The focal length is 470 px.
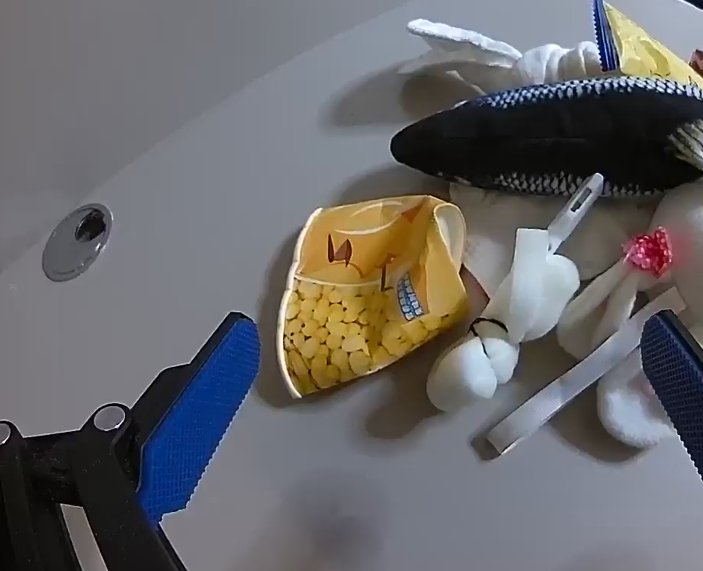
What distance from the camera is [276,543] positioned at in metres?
0.170

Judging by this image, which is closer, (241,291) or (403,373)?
(403,373)

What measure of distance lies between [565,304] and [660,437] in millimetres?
72

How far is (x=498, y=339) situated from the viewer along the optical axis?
0.165 meters

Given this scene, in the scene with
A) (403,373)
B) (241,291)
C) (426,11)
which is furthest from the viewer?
(426,11)

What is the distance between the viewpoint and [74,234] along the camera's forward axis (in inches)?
11.40

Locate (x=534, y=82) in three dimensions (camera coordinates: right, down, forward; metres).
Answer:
(0.103, -0.116, 0.233)

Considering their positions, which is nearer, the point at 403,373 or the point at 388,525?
the point at 388,525

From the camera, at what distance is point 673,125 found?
5.63 inches

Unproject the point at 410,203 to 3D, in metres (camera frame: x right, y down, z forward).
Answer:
(0.027, -0.037, 0.210)

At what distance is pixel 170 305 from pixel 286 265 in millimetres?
70

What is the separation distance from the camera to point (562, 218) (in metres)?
0.170

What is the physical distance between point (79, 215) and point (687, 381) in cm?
35.7

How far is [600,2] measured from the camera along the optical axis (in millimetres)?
177

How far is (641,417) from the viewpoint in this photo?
151mm

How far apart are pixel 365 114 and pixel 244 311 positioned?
160 mm

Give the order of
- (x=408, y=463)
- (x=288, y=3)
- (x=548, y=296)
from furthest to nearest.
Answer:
(x=288, y=3), (x=408, y=463), (x=548, y=296)

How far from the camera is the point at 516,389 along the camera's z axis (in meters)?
0.185

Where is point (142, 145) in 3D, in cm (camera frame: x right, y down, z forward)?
(-16.4, -9.6, 32.0)

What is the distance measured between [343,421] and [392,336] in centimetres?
4.8

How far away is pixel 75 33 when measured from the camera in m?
0.232

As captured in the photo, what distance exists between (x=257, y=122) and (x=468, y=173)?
0.179m

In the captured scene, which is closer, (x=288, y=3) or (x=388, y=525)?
(x=388, y=525)
